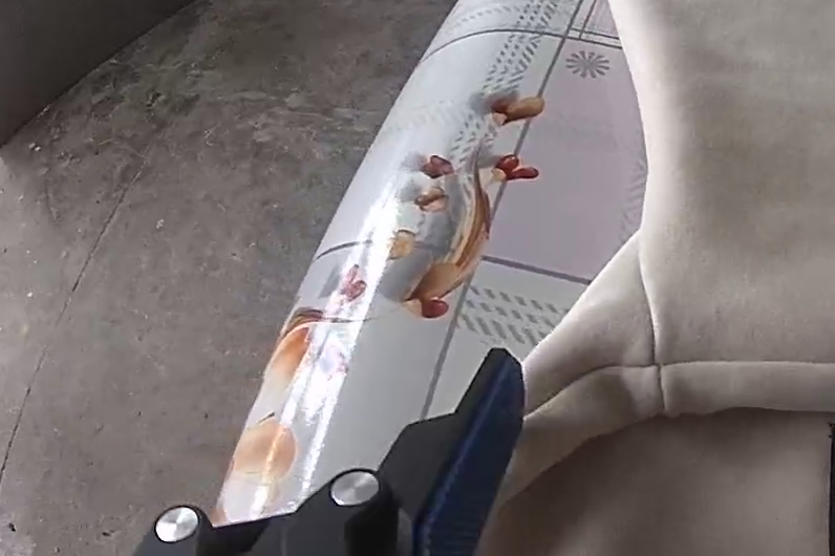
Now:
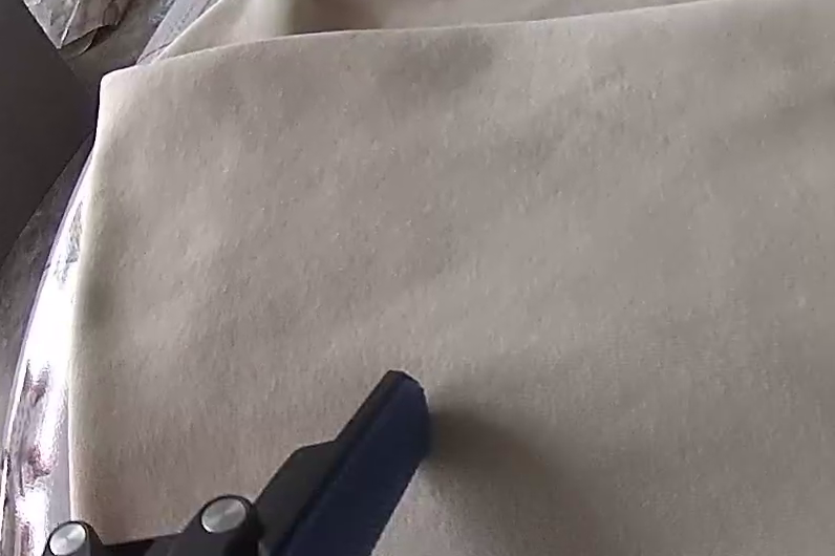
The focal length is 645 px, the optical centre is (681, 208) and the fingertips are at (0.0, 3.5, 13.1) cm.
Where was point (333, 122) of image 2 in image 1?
out of view
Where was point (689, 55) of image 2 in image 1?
out of view
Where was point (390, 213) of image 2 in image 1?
out of view
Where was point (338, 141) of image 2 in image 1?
out of view
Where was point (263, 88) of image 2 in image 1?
out of view
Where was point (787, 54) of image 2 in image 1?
out of view
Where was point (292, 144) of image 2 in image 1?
[818, 24]
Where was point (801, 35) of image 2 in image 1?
out of view
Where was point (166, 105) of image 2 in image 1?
out of view
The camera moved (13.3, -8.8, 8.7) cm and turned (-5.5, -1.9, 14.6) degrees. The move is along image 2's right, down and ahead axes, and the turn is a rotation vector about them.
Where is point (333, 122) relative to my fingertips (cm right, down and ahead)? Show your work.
Same point in image 1: out of view, so can't triangulate
Estimated depth ≈ 14.2 cm
Right of the camera ≈ -8.6 cm
Down from the camera ≈ -2.1 cm
From the fingertips = (right, down, depth) - fingertips = (-8.6, -2.1, 14.2) - (0.0, 3.5, 13.1) = (-8.6, -5.6, 1.1) cm
Would the fingertips close on that exact spot? no
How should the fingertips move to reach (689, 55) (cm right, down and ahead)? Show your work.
Same point in image 1: out of view, so can't triangulate
Estimated depth ≈ 15.1 cm
Right of the camera = (x - centre x) × depth / focal length = (689 - 681) × 15.1 / 645 = 0.2 cm
Down from the camera = (y - centre y) × depth / focal length = (55 - 208) × 15.1 / 645 = -3.6 cm
From the fingertips = (right, down, depth) - fingertips = (0.2, -3.6, 15.1) - (0.0, 3.5, 13.1) = (0.2, -7.1, 2.0) cm
Would the fingertips close on that exact spot? no
